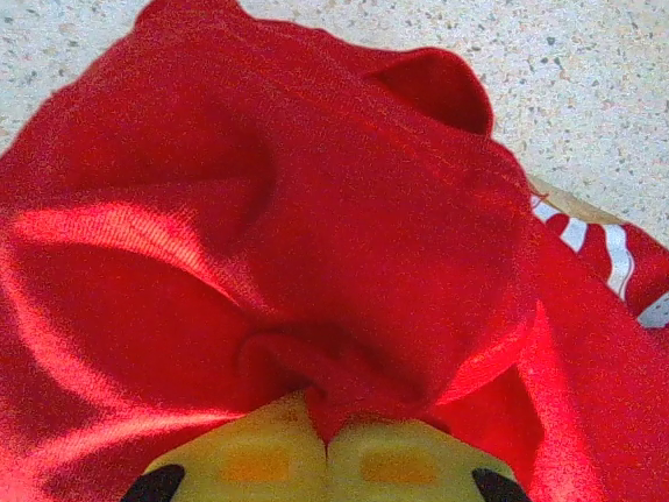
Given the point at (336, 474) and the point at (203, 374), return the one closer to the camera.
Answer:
point at (336, 474)
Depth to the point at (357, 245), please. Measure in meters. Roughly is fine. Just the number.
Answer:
0.08
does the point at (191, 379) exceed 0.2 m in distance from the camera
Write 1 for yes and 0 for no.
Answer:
0
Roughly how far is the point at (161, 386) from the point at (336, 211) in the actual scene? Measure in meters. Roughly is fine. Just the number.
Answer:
0.05
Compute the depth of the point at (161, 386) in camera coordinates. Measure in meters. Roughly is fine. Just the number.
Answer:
0.09
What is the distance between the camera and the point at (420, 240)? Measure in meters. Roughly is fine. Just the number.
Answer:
0.09
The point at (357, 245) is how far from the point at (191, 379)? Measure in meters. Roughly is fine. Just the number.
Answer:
0.04
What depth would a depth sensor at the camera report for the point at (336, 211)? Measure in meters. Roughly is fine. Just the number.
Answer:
0.08
